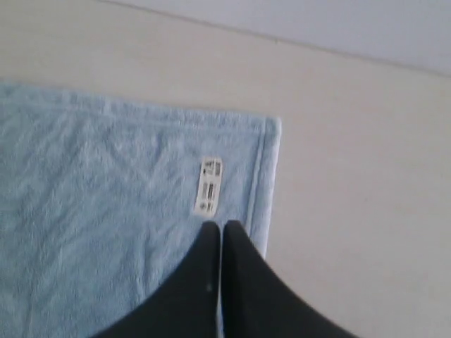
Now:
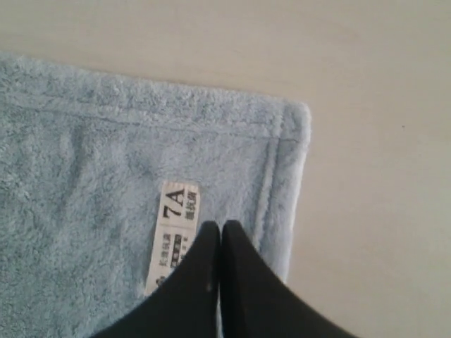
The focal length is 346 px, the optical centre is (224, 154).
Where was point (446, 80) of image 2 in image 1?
[391, 179]
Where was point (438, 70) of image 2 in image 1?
[386, 173]
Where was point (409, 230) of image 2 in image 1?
[369, 270]
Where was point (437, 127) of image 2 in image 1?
[386, 207]
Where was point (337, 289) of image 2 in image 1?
[323, 303]
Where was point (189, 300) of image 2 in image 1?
on the gripper
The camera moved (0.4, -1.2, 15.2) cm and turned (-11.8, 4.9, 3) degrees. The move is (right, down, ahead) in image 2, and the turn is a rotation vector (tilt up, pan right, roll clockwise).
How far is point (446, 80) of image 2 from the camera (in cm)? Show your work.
Same point in image 1: (391, 179)
Lens distortion: small
Without the rotation = (391, 179) rotated by (11.8, -4.9, -3) degrees = (356, 100)
Parallax in x = 356 - 446 = -90 px
Pixels from centre = 356 - 224 = 132 px
Depth = (focal length · move right - pixels from centre · move ahead) / parallax = (346 · 0.4 - 132 · 15.2) / (-90) = (138.4 - 2006.4) / (-90) = -1868 / (-90) = 20.8 cm
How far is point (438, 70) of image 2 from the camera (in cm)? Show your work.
Same point in image 1: (386, 173)
Lens distortion: small
Without the rotation = (386, 173) rotated by (11.8, -4.9, -3) degrees = (352, 94)
Parallax in x = 352 - 438 = -86 px
Pixels from centre = 352 - 224 = 128 px
Depth = (focal length · move right - pixels from centre · move ahead) / parallax = (346 · 0.4 - 128 · 15.2) / (-86) = (138.4 - 1945.6) / (-86) = -1807.2 / (-86) = 21.0 cm
